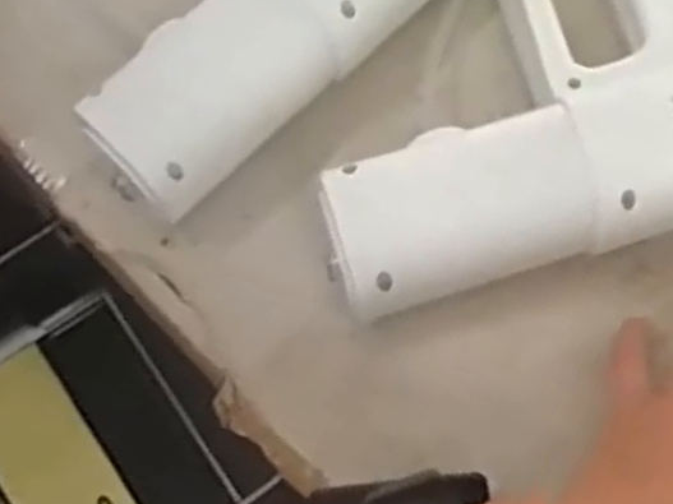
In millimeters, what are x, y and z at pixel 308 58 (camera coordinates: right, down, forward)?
(-12, -87, 442)

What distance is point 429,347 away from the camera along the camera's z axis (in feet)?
1.471

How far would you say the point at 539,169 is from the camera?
0.404 meters

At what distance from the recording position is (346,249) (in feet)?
1.321

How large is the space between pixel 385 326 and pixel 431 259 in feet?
0.164

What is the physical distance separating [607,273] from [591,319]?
23 millimetres

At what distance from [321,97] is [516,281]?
0.125 meters

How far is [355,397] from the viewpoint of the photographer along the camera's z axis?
441 mm

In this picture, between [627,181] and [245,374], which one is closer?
[627,181]

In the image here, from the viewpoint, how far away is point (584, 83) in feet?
1.413

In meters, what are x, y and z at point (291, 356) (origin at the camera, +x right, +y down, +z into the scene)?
(-0.019, 0.046, 0.445)

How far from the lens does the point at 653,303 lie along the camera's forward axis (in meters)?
0.448

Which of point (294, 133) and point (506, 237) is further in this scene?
point (294, 133)

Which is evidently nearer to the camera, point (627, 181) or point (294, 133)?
point (627, 181)

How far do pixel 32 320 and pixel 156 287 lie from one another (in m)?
0.810

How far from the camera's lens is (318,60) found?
1.470 feet

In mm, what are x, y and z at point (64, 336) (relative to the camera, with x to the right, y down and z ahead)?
(-322, 99, 1214)

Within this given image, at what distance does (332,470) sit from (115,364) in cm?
83.4

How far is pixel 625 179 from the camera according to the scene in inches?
15.65

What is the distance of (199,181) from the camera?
44.2cm
